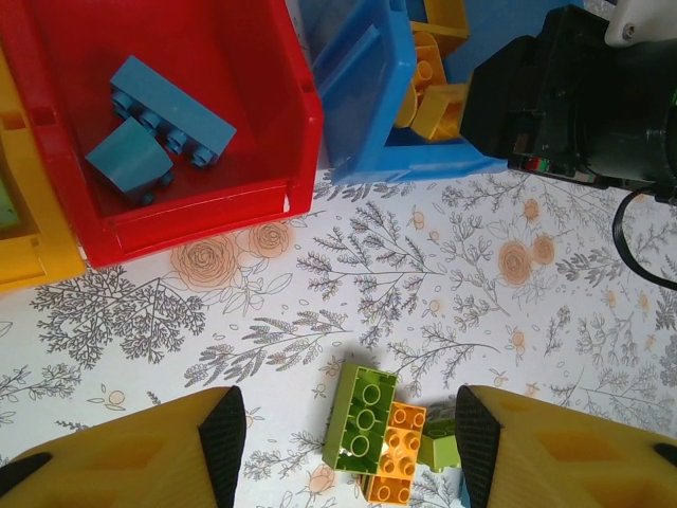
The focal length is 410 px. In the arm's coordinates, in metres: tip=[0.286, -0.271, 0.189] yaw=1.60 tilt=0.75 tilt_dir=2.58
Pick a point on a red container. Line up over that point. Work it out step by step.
Red container: at (231, 53)
Spot straight below the gripper: (216, 352)
Offset right in the image: about 0.000 m
Offset up in the image: about 0.185 m
Image right, in the arm's axes = (cos(yaw), sin(yaw)) = (cos(1.60), sin(1.60)) = (-0.029, 1.000)
Image up, in the arm's axes = (-sin(yaw), cos(yaw)) = (-1.000, -0.029)
Move = offset right * image right + offset up * image up = 0.000 * (-0.029, 1.000) + 0.185 * (-1.000, -0.029) = (-0.185, -0.005) m
Target = tip + move = (0.286, -0.271) + (-0.185, -0.005) = (0.101, -0.276) m
Distance to move = sqrt((-0.185)^2 + (-0.005)^2) = 0.185 m
Lined up already (within 0.02 m)? 0.185 >= 0.02, so no
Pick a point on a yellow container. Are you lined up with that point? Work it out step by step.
Yellow container: at (38, 249)
Spot straight below the gripper: (216, 352)
Offset right in the image: about -0.084 m
Offset up in the image: about 0.050 m
Image right, in the arm's axes = (cos(yaw), sin(yaw)) = (cos(1.60), sin(1.60)) = (-0.029, 1.000)
Image up, in the arm's axes = (-sin(yaw), cos(yaw)) = (-1.000, -0.029)
Move = offset right * image right + offset up * image up = -0.084 * (-0.029, 1.000) + 0.050 * (-1.000, -0.029) = (-0.048, -0.085) m
Target = tip + move = (0.286, -0.271) + (-0.048, -0.085) = (0.238, -0.356) m
Distance to move = sqrt((-0.048)^2 + (-0.085)^2) = 0.098 m
Lined up (within 0.02 m)? 0.098 >= 0.02, so no
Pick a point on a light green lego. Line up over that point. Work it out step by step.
Light green lego: at (365, 392)
Spot straight below the gripper: (216, 352)
Offset right in the image: about 0.094 m
Offset up in the image: about -0.029 m
Image right, in the arm's axes = (cos(yaw), sin(yaw)) = (cos(1.60), sin(1.60)) = (-0.029, 1.000)
Image up, in the arm's axes = (-sin(yaw), cos(yaw)) = (-1.000, -0.029)
Move = offset right * image right + offset up * image up = 0.094 * (-0.029, 1.000) + (-0.029) * (-1.000, -0.029) = (0.026, 0.095) m
Target = tip + move = (0.286, -0.271) + (0.026, 0.095) = (0.312, -0.176) m
Distance to move = sqrt(0.026^2 + 0.095^2) = 0.098 m
Lined up already (within 0.02 m)? 0.098 >= 0.02, so no
